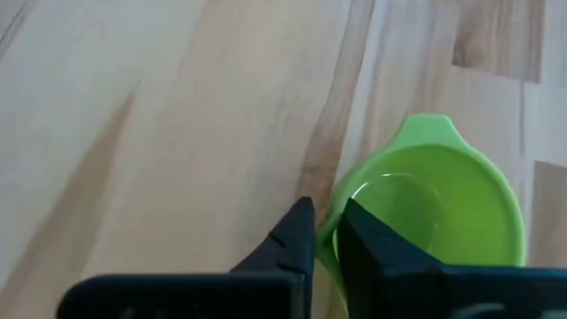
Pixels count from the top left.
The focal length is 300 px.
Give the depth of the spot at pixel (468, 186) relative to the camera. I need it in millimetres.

108 mm.

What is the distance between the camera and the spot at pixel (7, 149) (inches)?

5.5 in.

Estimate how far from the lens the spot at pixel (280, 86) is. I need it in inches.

5.6 in.

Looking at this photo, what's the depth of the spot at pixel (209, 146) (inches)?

5.4 in.

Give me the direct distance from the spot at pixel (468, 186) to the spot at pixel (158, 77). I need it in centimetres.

14.2 cm.

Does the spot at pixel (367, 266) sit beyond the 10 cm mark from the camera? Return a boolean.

False

